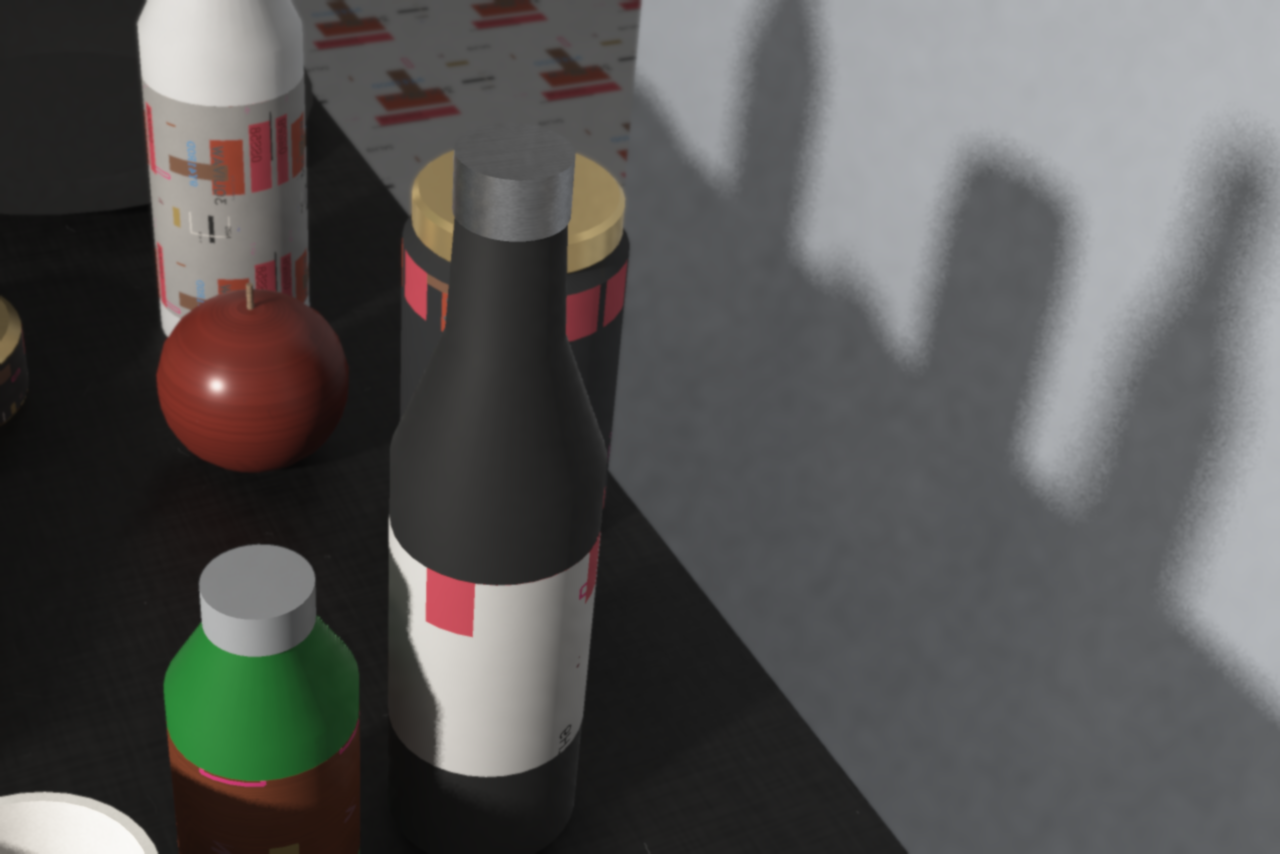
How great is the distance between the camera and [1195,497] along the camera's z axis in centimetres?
87.9

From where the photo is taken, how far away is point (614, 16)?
10.626 ft

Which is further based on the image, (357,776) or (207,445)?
(207,445)

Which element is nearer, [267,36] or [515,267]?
[515,267]

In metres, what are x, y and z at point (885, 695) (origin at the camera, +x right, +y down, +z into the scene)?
(0.160, 0.175, 1.181)

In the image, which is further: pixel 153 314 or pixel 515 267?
pixel 153 314

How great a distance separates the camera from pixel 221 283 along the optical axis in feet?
2.43

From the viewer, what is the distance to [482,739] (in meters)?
0.53

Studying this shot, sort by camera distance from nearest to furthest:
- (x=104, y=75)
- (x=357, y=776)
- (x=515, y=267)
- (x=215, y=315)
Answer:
(x=515, y=267), (x=357, y=776), (x=215, y=315), (x=104, y=75)

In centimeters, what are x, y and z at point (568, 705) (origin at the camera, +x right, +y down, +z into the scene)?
(-2.1, 8.2, 53.5)

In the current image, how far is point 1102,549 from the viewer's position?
0.95m

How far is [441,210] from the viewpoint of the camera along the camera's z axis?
60.6 centimetres

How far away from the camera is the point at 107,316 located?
30.75 inches

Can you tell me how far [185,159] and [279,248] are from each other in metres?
0.06

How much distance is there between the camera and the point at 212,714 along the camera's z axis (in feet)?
1.57

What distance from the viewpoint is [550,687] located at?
1.712ft

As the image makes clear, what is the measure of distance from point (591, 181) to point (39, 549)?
0.791ft

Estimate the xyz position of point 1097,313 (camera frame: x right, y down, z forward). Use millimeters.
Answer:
(231, -57, 915)

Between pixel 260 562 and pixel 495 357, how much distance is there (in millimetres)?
87

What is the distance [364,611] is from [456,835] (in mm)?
119

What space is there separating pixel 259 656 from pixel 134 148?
1.598ft

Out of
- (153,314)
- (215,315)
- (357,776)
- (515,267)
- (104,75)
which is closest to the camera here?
(515,267)

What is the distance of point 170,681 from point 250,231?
0.28 meters
